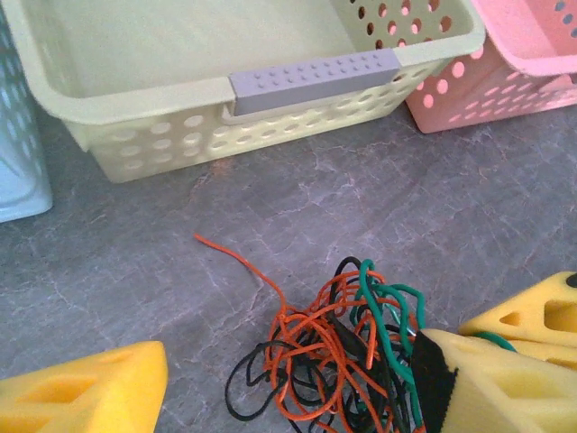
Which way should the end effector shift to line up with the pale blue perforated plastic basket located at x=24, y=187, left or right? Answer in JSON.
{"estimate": "left"}

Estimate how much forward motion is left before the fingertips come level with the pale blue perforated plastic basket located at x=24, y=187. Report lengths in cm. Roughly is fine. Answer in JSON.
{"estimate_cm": 7}

